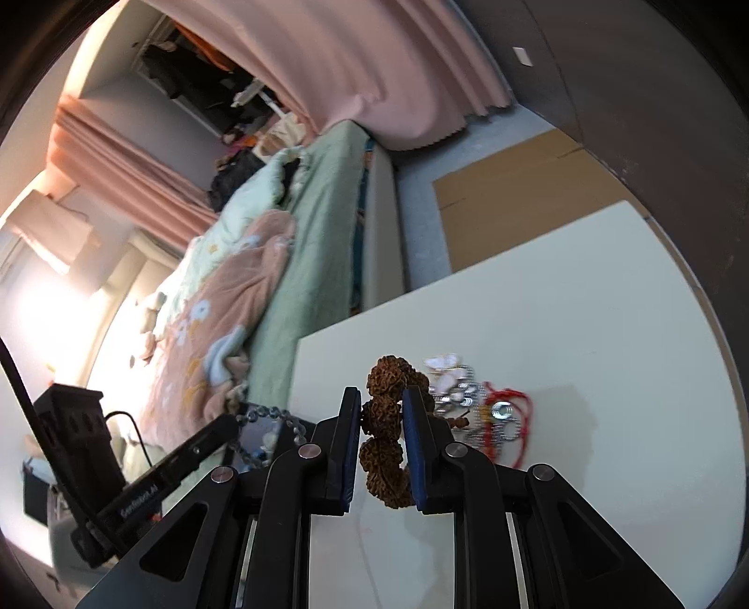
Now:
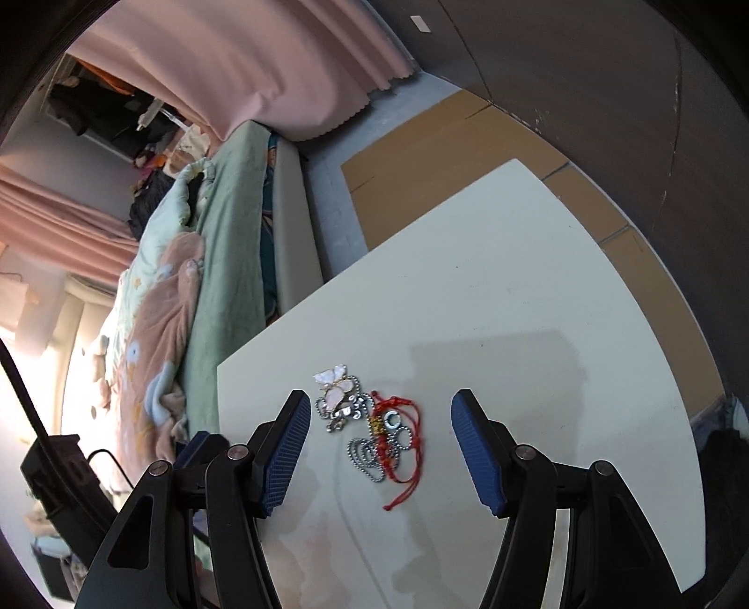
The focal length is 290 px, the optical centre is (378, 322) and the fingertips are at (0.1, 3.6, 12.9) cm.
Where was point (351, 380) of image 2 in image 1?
[464, 369]
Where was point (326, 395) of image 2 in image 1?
[437, 379]
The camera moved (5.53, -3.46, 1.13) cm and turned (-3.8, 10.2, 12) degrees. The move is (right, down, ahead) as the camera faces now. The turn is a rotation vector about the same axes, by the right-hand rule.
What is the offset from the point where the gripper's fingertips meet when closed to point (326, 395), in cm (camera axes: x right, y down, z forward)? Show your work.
Match in image 1: (437, 379)
Lens distortion: small
With the camera's turn undone = (437, 379) rotated by (3.8, -10.2, -12) degrees = (393, 351)
Parallax in x = 393 - 326 = 67 px
Pixels from centre = 393 - 378 = 15 px
Depth = (focal length * move right - pixels from centre * move ahead) / parallax = (290 * 5.53 - 15 * 1.13) / 67 = (1603.7 - 16.95) / 67 = 1586.75 / 67 = 23.7 cm
Right of the camera ≈ -4.4 cm
Down from the camera ≈ 6.1 cm
Offset = (right, down, depth) - fingertips = (-4.4, 6.1, 23.7) - (0.1, 3.6, 12.9) = (-4.5, 2.5, 10.8) cm
Between the fingers? no
